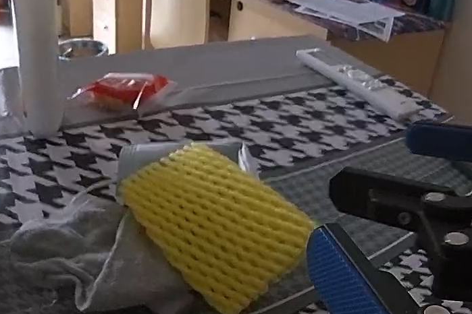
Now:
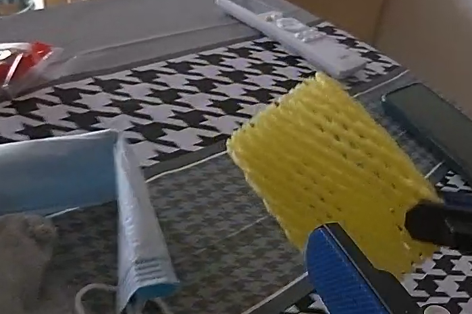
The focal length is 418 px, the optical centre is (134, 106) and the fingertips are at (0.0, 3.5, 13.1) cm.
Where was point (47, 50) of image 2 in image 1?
[165, 82]
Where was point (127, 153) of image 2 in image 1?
[248, 159]
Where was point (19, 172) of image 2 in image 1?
[166, 165]
